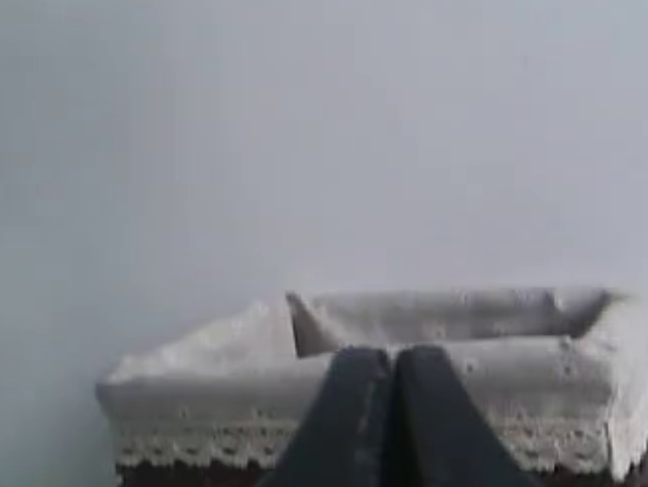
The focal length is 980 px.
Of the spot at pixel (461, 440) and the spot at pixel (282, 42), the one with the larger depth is the spot at pixel (282, 42).
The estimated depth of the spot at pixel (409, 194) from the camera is 25.1 inches.
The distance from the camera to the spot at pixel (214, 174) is 26.3 inches.
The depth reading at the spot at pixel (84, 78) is 26.6 inches.
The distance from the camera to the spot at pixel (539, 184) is 24.2 inches.
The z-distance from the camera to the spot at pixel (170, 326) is 27.4 inches.
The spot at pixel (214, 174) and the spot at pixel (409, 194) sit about 5.3 inches from each other.
